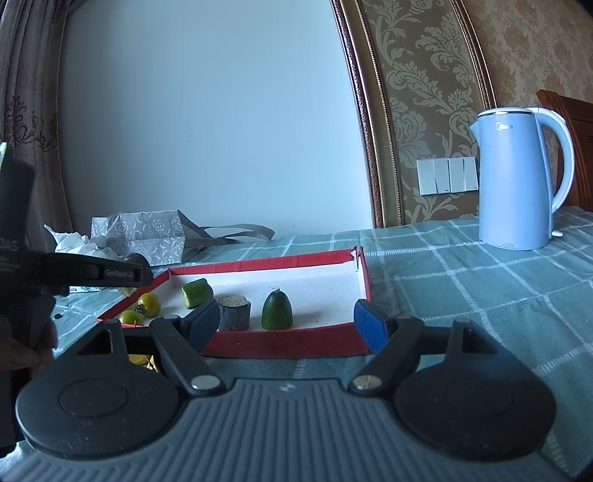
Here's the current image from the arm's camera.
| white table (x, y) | Not in this picture |
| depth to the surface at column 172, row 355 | 66 mm |
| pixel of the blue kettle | column 519, row 178 |
